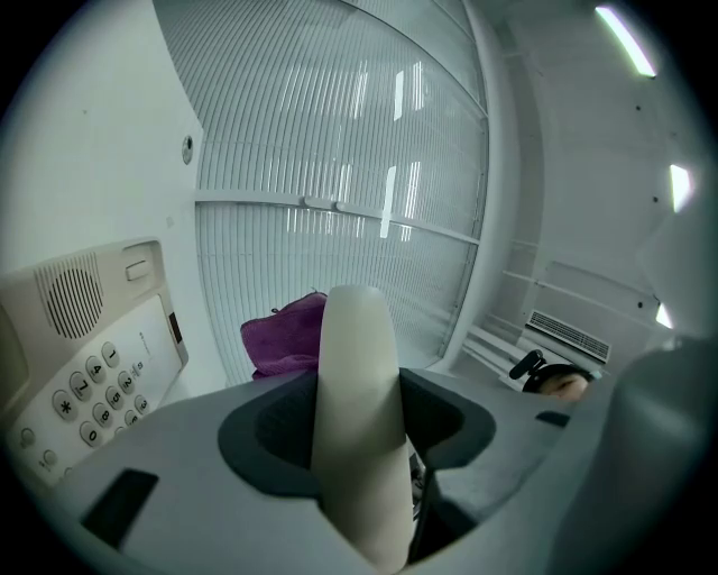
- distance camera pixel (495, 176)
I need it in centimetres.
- About 105.1 centimetres from the camera.
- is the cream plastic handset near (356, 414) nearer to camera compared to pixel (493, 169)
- Yes.
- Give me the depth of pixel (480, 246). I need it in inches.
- 46.3 inches.
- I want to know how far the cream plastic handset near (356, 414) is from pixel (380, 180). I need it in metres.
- Roughly 0.725 metres.
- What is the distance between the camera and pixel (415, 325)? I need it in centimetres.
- 105.5 centimetres, roughly.
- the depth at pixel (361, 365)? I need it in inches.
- Pixel (361, 365) sits about 3.8 inches away.
